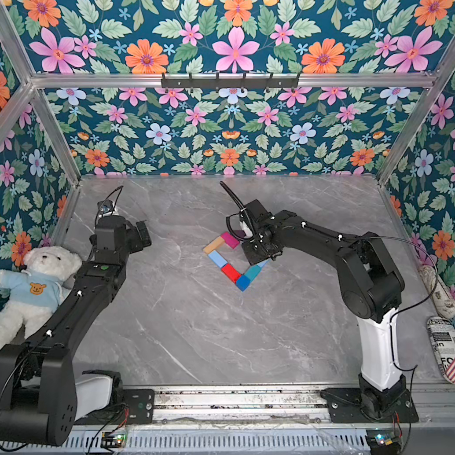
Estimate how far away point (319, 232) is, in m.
0.642
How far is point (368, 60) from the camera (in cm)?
92.1
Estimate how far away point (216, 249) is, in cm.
101.2
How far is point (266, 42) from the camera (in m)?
0.878
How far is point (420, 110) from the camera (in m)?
1.012
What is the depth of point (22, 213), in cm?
96.3
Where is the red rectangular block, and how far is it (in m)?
(229, 271), 0.979 m
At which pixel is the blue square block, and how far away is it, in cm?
(243, 281), 94.6 cm
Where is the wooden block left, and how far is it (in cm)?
(218, 241), 103.0 cm
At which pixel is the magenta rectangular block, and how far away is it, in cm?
(229, 239), 102.9 cm
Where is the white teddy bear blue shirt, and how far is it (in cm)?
(32, 290), 84.9 cm
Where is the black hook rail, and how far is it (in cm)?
(169, 79), 93.5 cm
